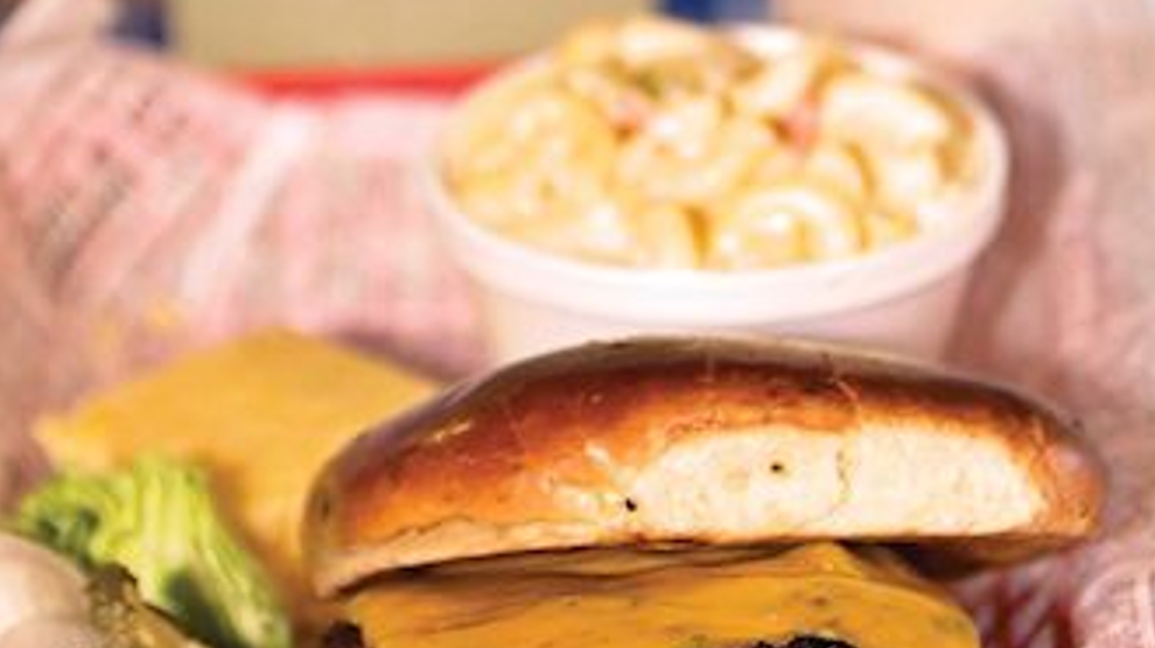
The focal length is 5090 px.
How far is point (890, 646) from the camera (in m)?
0.734
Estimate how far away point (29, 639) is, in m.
0.765
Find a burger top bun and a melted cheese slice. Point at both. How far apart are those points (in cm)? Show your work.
Burger top bun: pixel (705, 464), depth ≈ 74.9 cm
Melted cheese slice: pixel (649, 628), depth ≈ 73.4 cm
Gap in the image plane ≈ 2.5 cm
Depth gap = 74.9 - 73.4 = 1.5 cm
Distance = √(gap in the image plane² + depth gap²) = √(2.5² + 1.5²) = 2.9 cm
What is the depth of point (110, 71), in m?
0.946
